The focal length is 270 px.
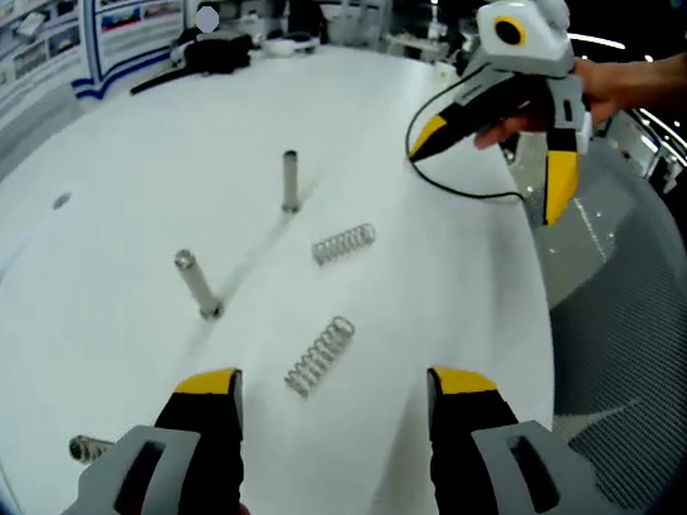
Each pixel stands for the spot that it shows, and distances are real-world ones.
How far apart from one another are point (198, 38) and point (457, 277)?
4.662ft

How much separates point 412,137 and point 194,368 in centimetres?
40.3

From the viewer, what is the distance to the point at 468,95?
0.19 metres

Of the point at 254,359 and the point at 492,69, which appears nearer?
the point at 254,359

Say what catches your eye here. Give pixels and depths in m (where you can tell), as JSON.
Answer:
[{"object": "loose spring", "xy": [320, 355], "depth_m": 0.156}, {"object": "white table", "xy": [464, 277], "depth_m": 0.210}, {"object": "sprung pin", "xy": [87, 450]}, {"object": "bare pin", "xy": [194, 286], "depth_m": 0.132}]

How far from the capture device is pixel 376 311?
182 millimetres

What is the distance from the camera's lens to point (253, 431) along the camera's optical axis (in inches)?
4.76

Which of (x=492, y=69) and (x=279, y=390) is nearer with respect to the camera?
(x=279, y=390)

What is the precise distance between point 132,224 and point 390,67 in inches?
41.42

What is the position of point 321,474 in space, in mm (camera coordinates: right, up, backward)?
(-10, -118, -110)

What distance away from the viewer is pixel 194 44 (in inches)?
24.35

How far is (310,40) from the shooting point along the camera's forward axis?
0.84 m

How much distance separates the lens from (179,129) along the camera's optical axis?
1.102ft

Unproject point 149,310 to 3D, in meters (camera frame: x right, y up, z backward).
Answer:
(-0.140, -0.040, -0.154)

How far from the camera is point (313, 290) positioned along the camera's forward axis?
187 millimetres

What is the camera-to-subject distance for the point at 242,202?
9.34 inches

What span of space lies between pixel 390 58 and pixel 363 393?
1.44 m

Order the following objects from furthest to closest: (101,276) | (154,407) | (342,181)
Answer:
(342,181)
(101,276)
(154,407)
